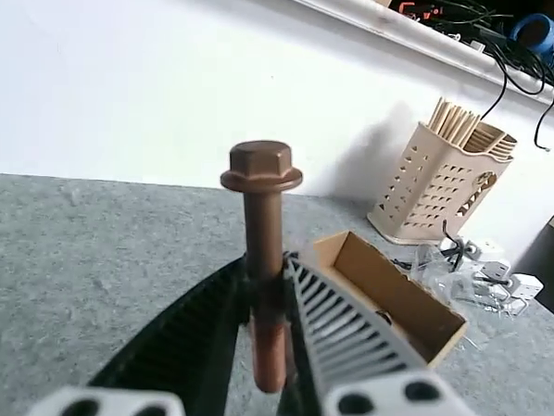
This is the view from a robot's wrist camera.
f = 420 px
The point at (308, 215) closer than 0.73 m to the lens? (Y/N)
Y.
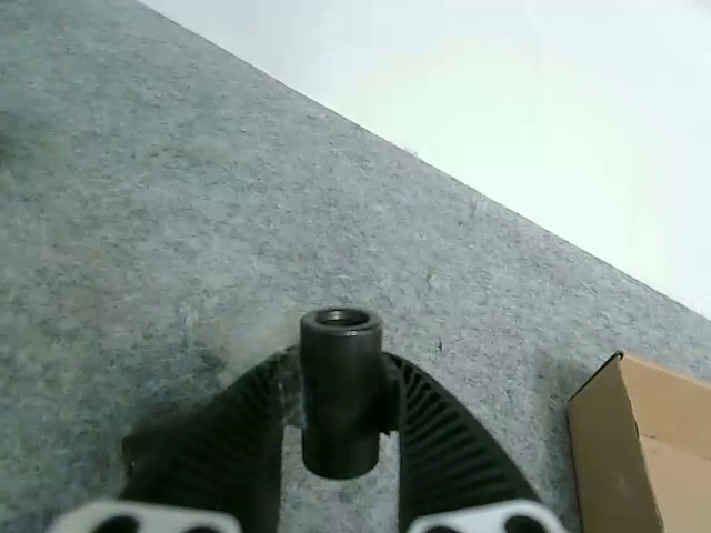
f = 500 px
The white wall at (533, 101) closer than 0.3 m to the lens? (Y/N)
N.
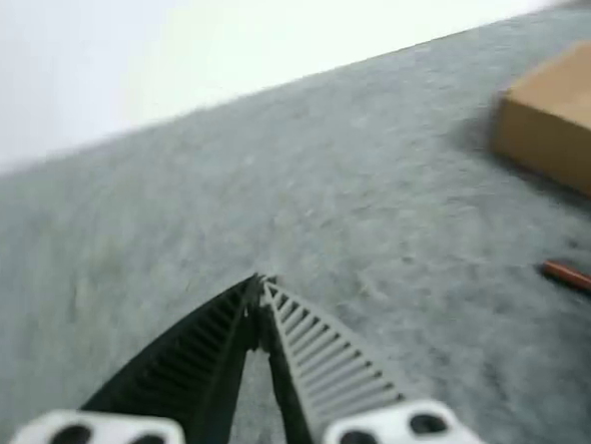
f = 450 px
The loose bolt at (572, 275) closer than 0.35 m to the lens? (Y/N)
Y.
